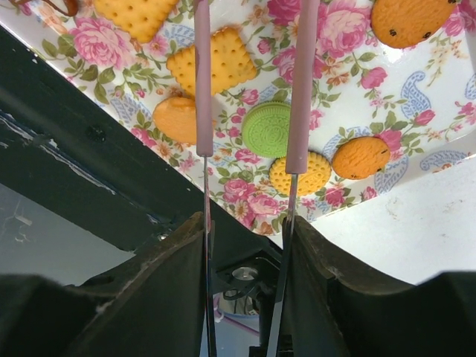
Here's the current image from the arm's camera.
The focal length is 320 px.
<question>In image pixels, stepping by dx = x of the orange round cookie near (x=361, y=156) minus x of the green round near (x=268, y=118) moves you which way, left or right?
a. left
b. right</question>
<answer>b</answer>
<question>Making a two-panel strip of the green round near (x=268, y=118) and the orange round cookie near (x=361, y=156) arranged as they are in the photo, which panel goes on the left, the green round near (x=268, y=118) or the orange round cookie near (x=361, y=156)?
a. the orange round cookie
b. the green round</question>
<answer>b</answer>
